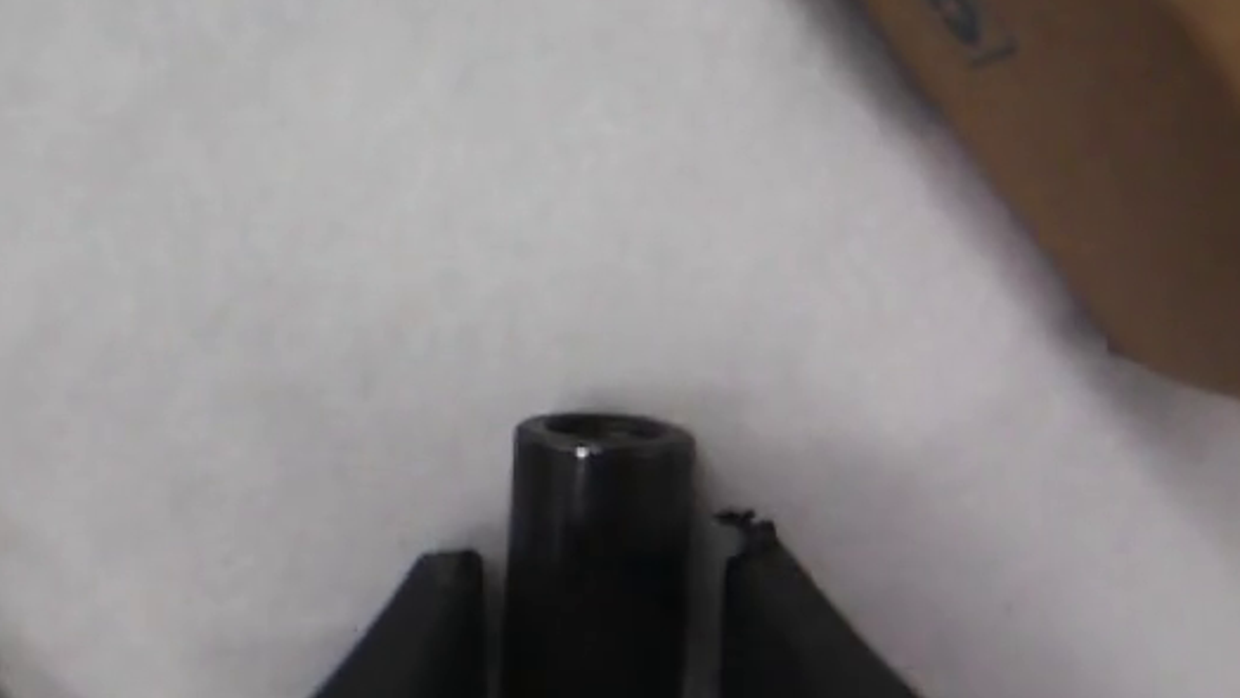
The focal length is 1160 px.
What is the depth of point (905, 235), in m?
0.129
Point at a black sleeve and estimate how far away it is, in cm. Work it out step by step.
Pixel: (595, 635)
Edges: (501, 604), (690, 618)
Span in the image = √((690 - 501)² + (618 - 604)²) = 190 px
True span ≈ 1.9 cm
Distance from the camera = focal length × true span / span in the image = 1160 × 1.9 / 190 = 11.6 cm
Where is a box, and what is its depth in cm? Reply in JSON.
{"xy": [1009, 67], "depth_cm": 10.1}
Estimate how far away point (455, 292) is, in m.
0.128
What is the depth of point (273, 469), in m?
0.128
